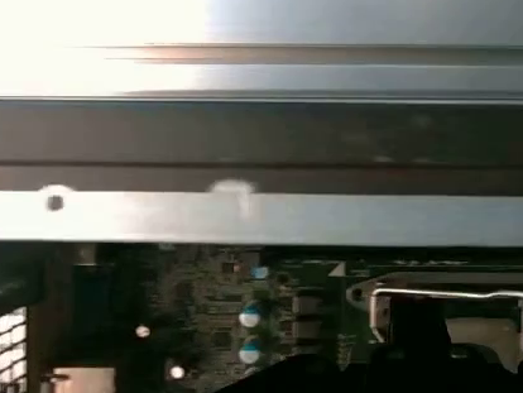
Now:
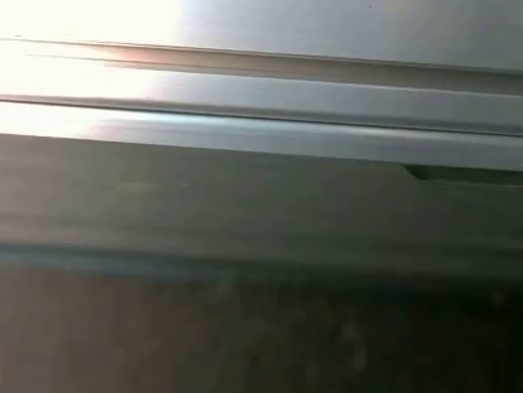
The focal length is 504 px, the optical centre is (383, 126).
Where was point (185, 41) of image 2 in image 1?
[281, 39]
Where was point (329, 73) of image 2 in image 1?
[402, 59]
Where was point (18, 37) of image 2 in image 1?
[142, 44]
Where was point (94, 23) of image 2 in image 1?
[205, 29]
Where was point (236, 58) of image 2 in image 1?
[324, 51]
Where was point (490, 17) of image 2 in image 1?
out of view
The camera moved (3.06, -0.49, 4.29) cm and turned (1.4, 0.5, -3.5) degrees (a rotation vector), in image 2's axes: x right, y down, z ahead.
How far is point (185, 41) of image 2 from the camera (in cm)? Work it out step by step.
Same point in image 1: (281, 39)
Lens distortion: small
Corrected for the turn = (281, 39) rotated by (-1.4, -0.5, 3.5) degrees = (282, 45)
Parallax in x = 282 - 185 = 97 px
Pixels from centre = 282 - 383 = -101 px
Depth = (focal length * move right - pixels from centre * move ahead) / parallax = (504 * 3.06 - (-101) * 4.29) / 97 = (1542.24 - (-433.29)) / 97 = 1975.53 / 97 = 20.4 cm
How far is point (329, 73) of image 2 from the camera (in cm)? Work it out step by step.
Same point in image 1: (402, 59)
Lens distortion: small
Corrected for the turn = (402, 59) rotated by (-1.4, -0.5, 3.5) degrees = (401, 73)
Parallax in x = 401 - 329 = 72 px
Pixels from centre = 401 - 383 = 18 px
Depth = (focal length * move right - pixels from centre * move ahead) / parallax = (504 * 3.06 - 18 * 4.29) / 72 = (1542.24 - 77.22) / 72 = 1465.02 / 72 = 20.3 cm
